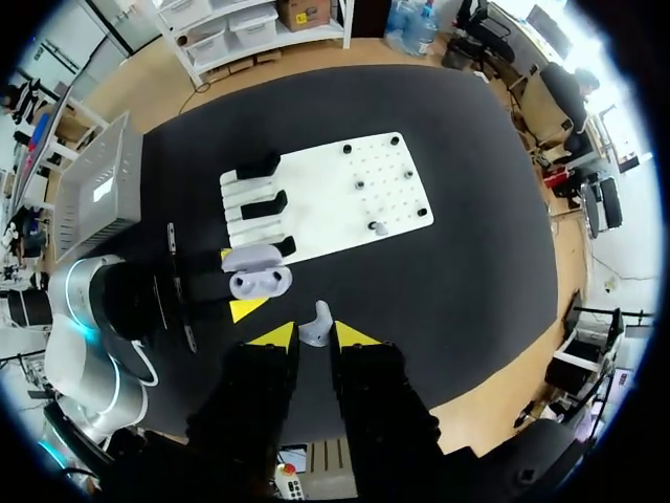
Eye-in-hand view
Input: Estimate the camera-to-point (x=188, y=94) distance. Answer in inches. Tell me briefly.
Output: The distance between the lens and point (x=188, y=94) is 45.0 inches.
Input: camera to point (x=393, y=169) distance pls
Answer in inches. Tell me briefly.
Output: The estimated depth of point (x=393, y=169) from the camera is 12.1 inches.
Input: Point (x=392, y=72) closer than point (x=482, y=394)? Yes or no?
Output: Yes.
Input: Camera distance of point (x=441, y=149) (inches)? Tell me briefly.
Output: Along the camera's viewing axis, point (x=441, y=149) is 12.3 inches out.
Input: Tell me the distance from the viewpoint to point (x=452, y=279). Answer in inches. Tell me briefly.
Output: The distance between the lens and point (x=452, y=279) is 11.7 inches.
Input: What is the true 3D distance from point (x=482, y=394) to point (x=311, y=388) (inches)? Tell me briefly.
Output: Measured point to point, point (x=482, y=394) and point (x=311, y=388) are 21.4 inches apart.
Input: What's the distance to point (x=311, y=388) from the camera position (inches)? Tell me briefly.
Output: Looking through the camera, point (x=311, y=388) is about 11.3 inches away.
